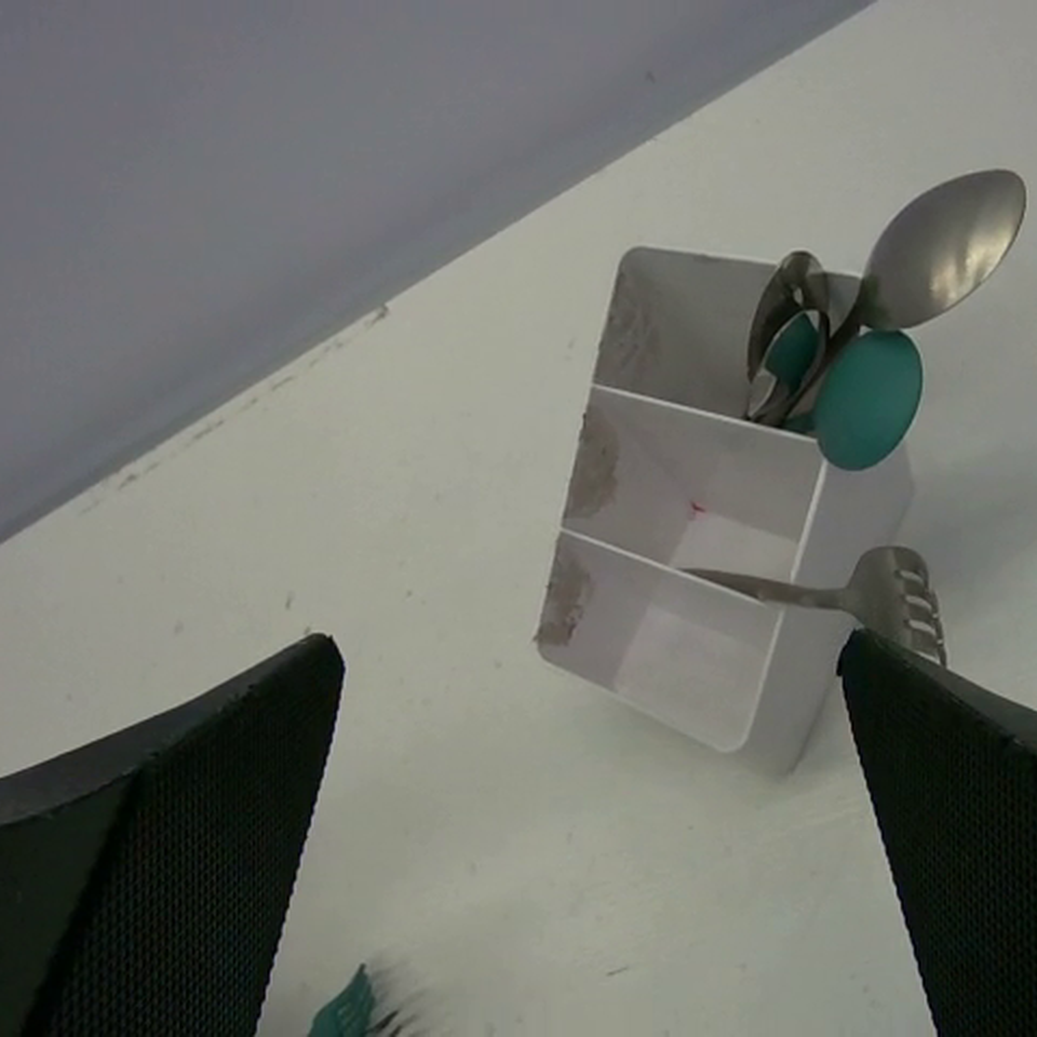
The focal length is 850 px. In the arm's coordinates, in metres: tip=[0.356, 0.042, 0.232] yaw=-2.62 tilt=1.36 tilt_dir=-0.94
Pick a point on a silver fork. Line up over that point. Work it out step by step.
Silver fork: pixel (889, 595)
Spot straight below the gripper: (854, 805)
Gap right in the image ~ 0.041 m
Gap up in the image ~ 0.031 m
Image right, in the arm's axes = (cos(yaw), sin(yaw)) = (cos(-2.62), sin(-2.62)) = (-0.867, -0.498)
Image up, in the arm's axes = (-sin(yaw), cos(yaw)) = (0.498, -0.867)
Move = gap right * image right + gap up * image up = 0.041 * (-0.867, -0.498) + 0.031 * (0.498, -0.867) = (-0.020, -0.047) m
New position = tip + move = (0.356, 0.042) + (-0.020, -0.047) = (0.336, -0.005) m
Length of the move = sqrt((-0.020)**2 + (-0.047)**2) = 0.051 m
Lined up to begin with (within 0.02 m)? 0.051 >= 0.02, so no
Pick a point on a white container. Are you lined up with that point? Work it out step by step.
White container: pixel (681, 485)
Spot straight below the gripper: (854, 805)
Gap right in the image ~ -0.049 m
Gap up in the image ~ 0.132 m
Image right, in the arm's axes = (cos(yaw), sin(yaw)) = (cos(-2.62), sin(-2.62)) = (-0.867, -0.498)
Image up, in the arm's axes = (-sin(yaw), cos(yaw)) = (0.498, -0.867)
Move = gap right * image right + gap up * image up = -0.049 * (-0.867, -0.498) + 0.132 * (0.498, -0.867) = (0.108, -0.090) m
New position = tip + move = (0.356, 0.042) + (0.108, -0.090) = (0.464, -0.048) m
Length of the move = sqrt(0.108**2 + (-0.090)**2) = 0.141 m
Lined up (within 0.02 m)? 0.141 >= 0.02, so no
